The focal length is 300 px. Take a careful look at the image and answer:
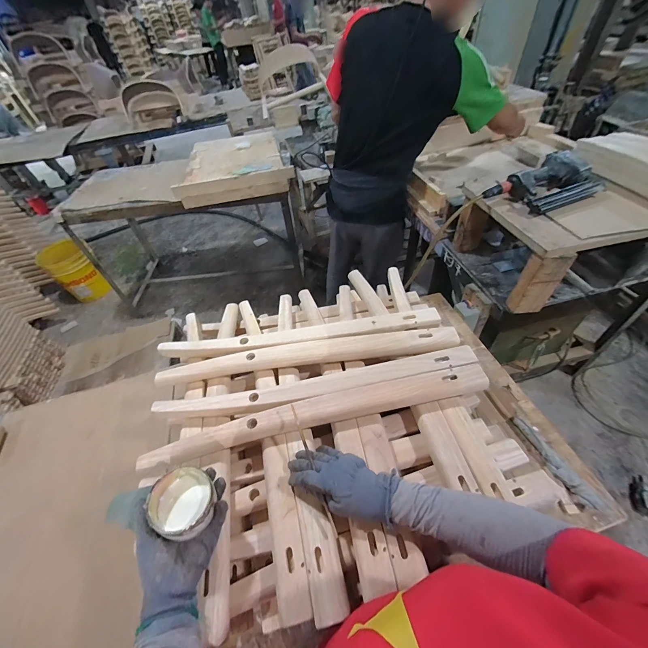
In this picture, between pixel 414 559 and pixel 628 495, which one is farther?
pixel 628 495

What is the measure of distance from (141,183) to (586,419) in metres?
2.762

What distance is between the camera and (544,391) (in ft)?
5.269

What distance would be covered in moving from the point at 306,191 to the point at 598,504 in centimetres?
211.7

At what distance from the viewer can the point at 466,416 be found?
519mm

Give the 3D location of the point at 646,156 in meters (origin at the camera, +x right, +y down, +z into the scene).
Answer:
(0.835, -0.433, 0.766)

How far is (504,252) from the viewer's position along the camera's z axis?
0.955 metres

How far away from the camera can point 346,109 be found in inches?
43.57

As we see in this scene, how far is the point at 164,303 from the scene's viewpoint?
230.8 centimetres

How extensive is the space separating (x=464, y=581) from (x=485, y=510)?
0.492 ft

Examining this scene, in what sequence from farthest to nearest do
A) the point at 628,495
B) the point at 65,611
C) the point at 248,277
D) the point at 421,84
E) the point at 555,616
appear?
the point at 248,277
the point at 628,495
the point at 421,84
the point at 65,611
the point at 555,616

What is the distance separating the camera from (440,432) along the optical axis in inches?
19.68

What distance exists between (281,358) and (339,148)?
0.963 m

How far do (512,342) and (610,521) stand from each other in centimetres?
94.6

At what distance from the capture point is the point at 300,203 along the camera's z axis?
2.609 m

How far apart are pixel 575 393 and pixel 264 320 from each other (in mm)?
1757

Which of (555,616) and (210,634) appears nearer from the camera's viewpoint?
(555,616)

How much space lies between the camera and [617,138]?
822mm

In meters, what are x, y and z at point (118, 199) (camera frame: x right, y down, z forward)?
(-1.172, -0.706, 1.684)

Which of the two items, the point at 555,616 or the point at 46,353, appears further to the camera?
the point at 46,353

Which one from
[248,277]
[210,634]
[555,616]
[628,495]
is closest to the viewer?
[555,616]

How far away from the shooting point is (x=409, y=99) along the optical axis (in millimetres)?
1041

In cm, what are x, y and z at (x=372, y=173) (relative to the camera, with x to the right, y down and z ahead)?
(19.9, -61.6, 121.4)
